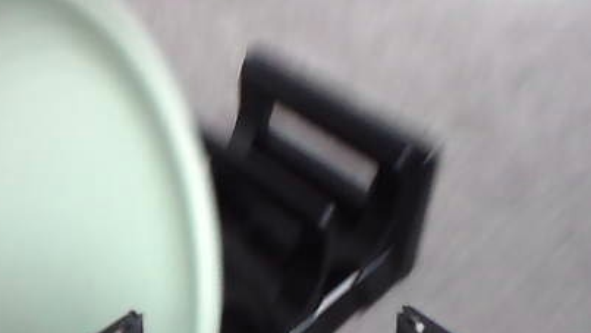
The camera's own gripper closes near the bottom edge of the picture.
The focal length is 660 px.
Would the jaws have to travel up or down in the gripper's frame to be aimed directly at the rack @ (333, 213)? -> Go down.
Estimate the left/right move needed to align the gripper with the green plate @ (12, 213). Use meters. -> Should be 0.091 m to the left.
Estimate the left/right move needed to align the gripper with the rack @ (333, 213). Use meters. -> Should be 0.025 m to the right.
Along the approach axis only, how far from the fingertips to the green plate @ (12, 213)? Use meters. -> 0.103 m.
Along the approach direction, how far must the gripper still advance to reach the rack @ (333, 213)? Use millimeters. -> Roughly 134 mm.
